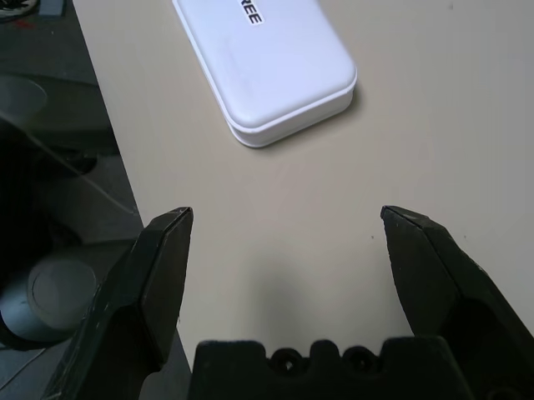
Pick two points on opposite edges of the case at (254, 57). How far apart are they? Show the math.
Physical span ≈ 8.7 cm
Endpoints: (207, 79), (329, 23)
Apparent span = √((329 - 207)² + (79 - 23)²) = 134 px
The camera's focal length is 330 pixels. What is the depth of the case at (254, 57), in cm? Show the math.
Depth = focal length · physical span / apparent span = 330 · 8.7 / 134 = 21.4 cm
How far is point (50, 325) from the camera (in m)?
0.304
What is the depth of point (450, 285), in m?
0.080
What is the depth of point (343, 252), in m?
0.193
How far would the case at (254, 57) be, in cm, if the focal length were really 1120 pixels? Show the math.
Depth = focal length · physical span / apparent span = 1120 · 8.7 / 134 = 72.7 cm
